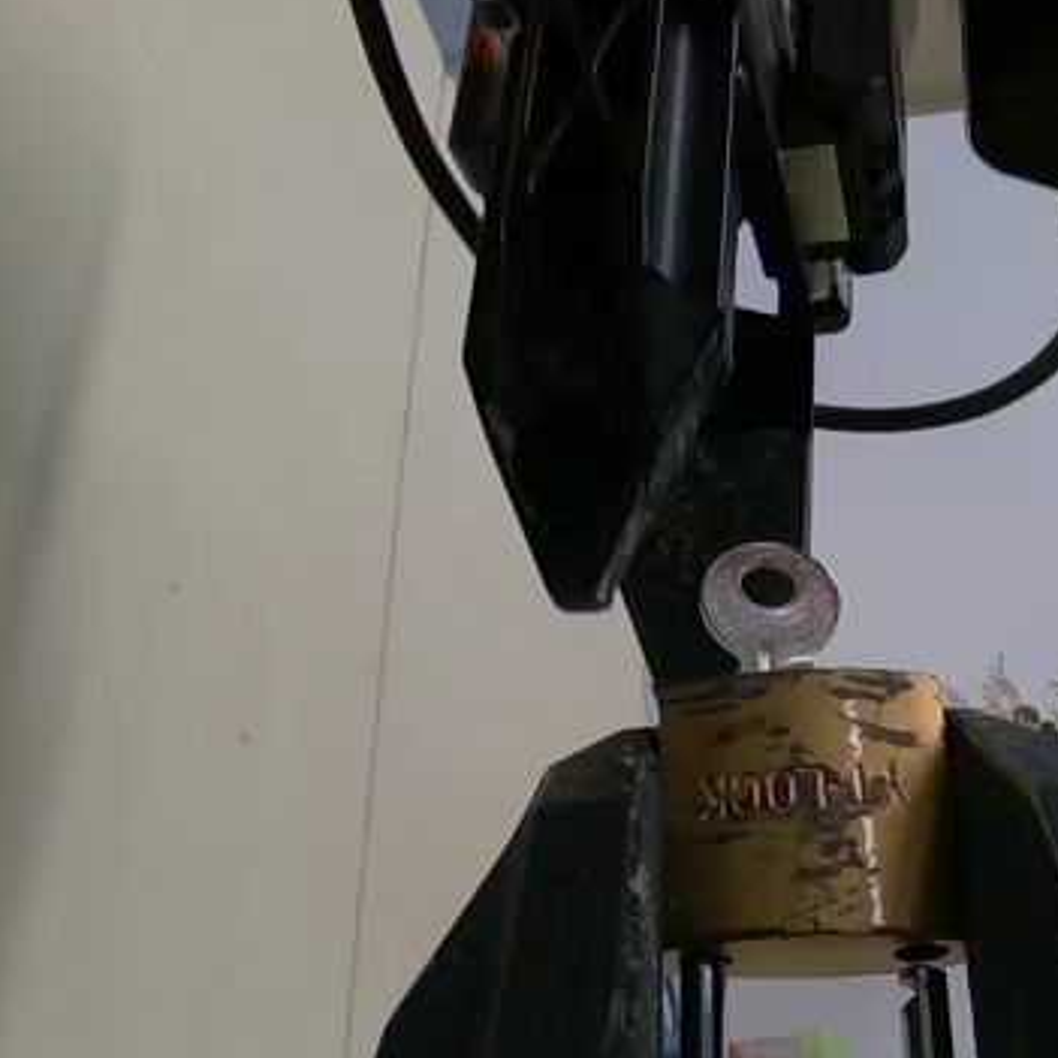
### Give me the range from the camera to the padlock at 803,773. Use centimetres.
9.2 centimetres

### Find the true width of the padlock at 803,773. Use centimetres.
2.2 centimetres

